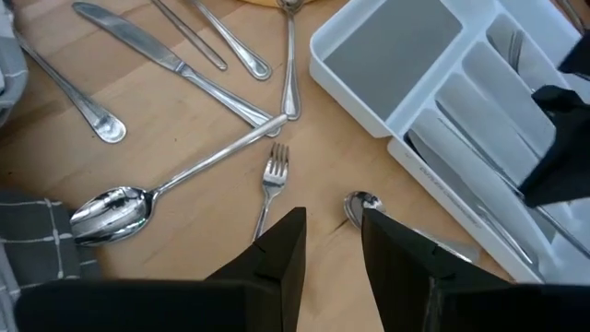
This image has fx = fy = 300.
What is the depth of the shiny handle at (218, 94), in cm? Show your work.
Physical span ≈ 9.3 cm
Opposite edges: (179, 70), (263, 122)
Apparent span = √((263 − 179)² + (122 − 70)²) = 99 px
Distance from the camera = focal length × physical span ÷ apparent span = 300 × 9.3 ÷ 99 = 28.2 cm
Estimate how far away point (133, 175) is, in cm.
25.7
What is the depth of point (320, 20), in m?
0.34
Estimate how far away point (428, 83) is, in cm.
33.6
